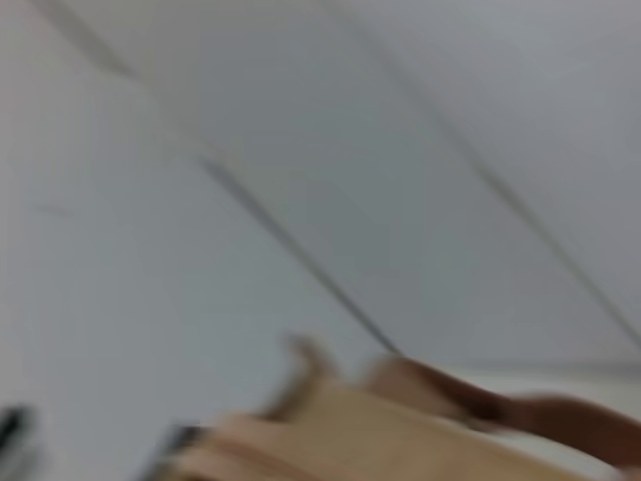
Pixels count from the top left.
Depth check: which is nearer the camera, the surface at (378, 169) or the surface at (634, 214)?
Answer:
surface at (634, 214)
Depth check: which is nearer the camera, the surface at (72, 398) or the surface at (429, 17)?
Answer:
surface at (429, 17)
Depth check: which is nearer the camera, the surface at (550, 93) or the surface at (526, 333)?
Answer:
surface at (550, 93)
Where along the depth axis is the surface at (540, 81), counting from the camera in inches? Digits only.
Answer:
19.8
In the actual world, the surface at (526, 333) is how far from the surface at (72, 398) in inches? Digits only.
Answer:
18.6
